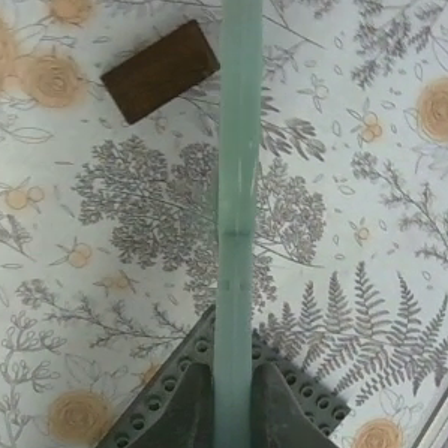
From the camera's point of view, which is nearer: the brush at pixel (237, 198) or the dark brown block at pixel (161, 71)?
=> brush
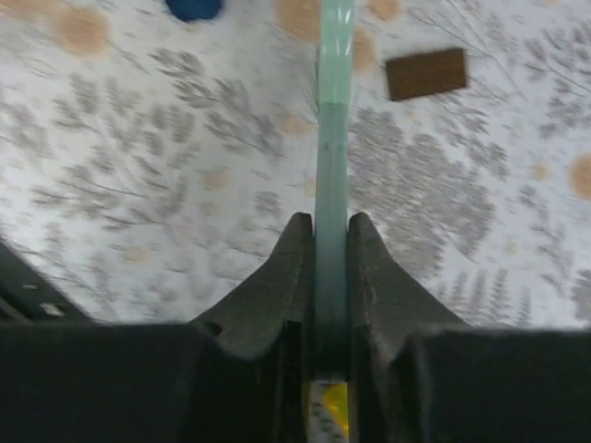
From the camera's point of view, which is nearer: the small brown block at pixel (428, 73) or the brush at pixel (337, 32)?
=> brush
